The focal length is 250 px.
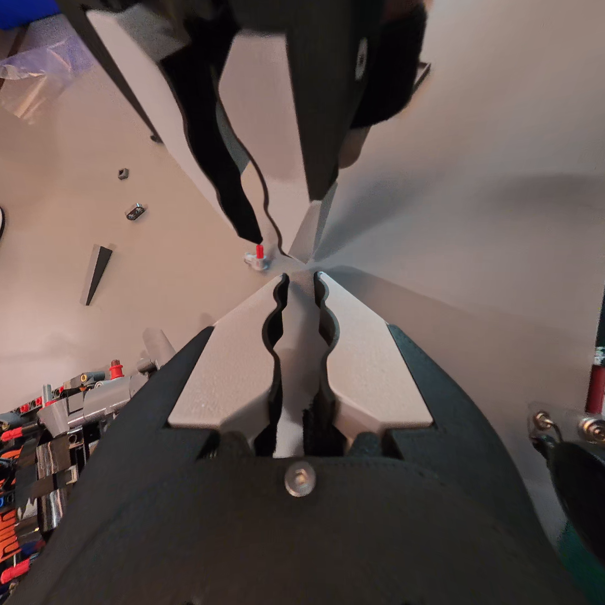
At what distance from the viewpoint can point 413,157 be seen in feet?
0.497

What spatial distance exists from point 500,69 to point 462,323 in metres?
0.149

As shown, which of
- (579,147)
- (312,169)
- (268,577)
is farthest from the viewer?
(579,147)

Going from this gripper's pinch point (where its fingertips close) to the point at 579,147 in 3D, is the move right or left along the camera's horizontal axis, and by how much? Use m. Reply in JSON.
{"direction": "right", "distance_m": 0.140}

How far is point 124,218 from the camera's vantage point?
0.209 meters

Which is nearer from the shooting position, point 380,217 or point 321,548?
point 321,548

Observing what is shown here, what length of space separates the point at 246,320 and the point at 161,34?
0.088 meters

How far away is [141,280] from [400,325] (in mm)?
186

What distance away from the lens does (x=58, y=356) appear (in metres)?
0.202

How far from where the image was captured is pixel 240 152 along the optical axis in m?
0.117

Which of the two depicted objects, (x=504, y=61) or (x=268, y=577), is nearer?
(x=268, y=577)

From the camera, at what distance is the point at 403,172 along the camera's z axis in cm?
15.2

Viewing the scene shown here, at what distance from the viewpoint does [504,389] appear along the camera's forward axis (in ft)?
0.391

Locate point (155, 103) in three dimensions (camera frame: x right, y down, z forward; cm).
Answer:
(-5.1, -6.8, 8.7)

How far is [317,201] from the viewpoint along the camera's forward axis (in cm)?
8.4

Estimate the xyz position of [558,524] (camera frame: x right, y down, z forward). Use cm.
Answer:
(10.6, 9.2, 10.5)

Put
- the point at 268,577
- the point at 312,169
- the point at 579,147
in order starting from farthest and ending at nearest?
1. the point at 579,147
2. the point at 312,169
3. the point at 268,577

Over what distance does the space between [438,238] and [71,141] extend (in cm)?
34.4

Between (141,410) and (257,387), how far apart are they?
30 millimetres

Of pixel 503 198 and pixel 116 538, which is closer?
pixel 116 538

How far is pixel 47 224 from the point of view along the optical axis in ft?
0.773

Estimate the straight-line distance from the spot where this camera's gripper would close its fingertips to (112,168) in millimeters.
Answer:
211

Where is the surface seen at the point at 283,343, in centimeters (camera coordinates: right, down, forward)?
(-1.1, 2.5, 15.3)

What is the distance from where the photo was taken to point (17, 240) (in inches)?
9.61

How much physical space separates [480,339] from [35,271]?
347mm

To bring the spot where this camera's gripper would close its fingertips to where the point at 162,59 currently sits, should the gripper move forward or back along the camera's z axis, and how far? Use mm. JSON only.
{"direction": "back", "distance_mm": 79}

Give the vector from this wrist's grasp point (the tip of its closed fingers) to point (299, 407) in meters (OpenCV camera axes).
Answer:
(-0.002, 0.075, -0.008)
